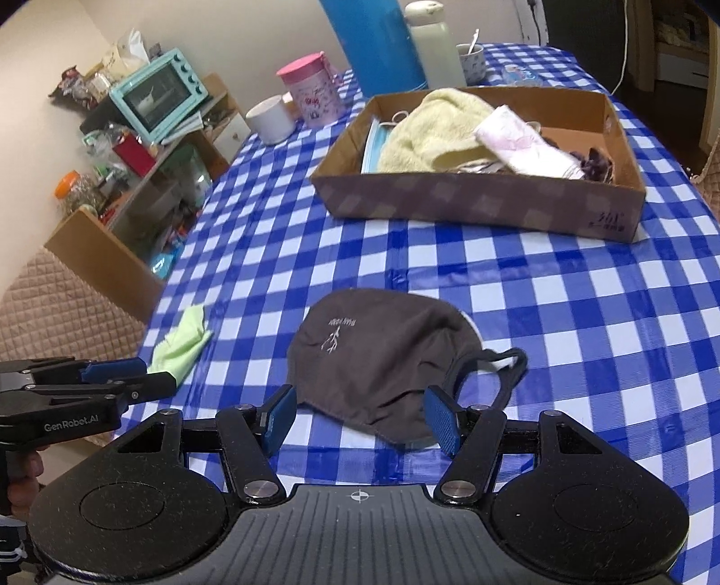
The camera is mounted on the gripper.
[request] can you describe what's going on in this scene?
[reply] a black gripper is reaching over a table with a blue and white checkered tablecloth, with a dark grey cloth item with a strap lying in front of it. behind that is an open cardboard box holding cloths, with cups and bottles further back. there's a cluttered shelf off to the left.
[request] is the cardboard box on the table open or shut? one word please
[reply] open
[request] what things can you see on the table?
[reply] there's a dark grey cloth item with a strap, a light green cloth, a cardboard box of cloths, a white mug, a pink-lidded container, and some bottles and cups.
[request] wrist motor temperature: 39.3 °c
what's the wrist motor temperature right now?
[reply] the wrist motor is at 39.3 °c.
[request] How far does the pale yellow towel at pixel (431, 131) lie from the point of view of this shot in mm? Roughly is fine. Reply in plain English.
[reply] The estimated depth of the pale yellow towel at pixel (431, 131) from the camera is 341 mm.
